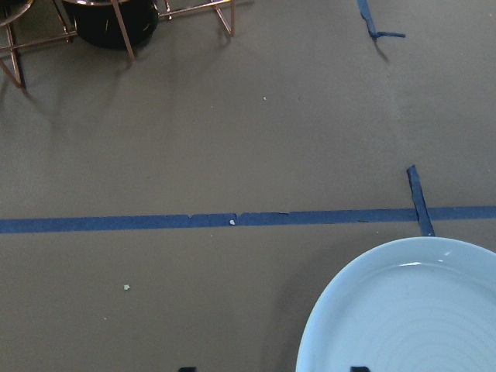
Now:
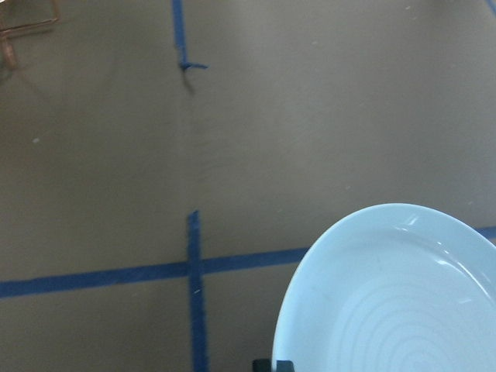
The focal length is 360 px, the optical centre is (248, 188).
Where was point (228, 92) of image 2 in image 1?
[419, 59]
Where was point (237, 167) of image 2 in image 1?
[442, 128]
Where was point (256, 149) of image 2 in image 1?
[456, 111]
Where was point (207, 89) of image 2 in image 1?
[400, 56]
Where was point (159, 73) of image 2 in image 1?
[354, 41]
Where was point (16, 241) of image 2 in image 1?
[267, 182]
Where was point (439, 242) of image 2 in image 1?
out of view
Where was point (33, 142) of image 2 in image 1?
[262, 99]
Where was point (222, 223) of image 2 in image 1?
[439, 177]
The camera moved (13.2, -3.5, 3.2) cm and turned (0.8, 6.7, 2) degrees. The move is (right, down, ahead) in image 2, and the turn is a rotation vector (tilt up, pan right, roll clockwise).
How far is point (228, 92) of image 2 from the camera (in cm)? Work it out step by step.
In image 1: (419, 59)
Lens distortion: small
Corrected for the turn = (419, 59) rotated by (-0.8, -6.7, -2) degrees = (365, 65)
Disparity in x = 365 − 228 = 137 px
Pixels from centre = 365 − 248 = 117 px
Depth = (focal length × move right − pixels from centre × move ahead) / disparity = (360 × 13.2 − 117 × 3.2) / 137 = (4752 − 374.4) / 137 = 4377.6 / 137 = 32.0 cm
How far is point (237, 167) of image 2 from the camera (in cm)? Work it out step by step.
In image 1: (442, 128)
Lens distortion: small
Corrected for the turn = (442, 128) rotated by (-0.8, -6.7, -2) degrees = (388, 131)
Disparity in x = 388 − 237 = 151 px
Pixels from centre = 388 − 248 = 140 px
Depth = (focal length × move right − pixels from centre × move ahead) / disparity = (360 × 13.2 − 140 × 3.2) / 151 = (4752 − 448) / 151 = 4304 / 151 = 28.5 cm
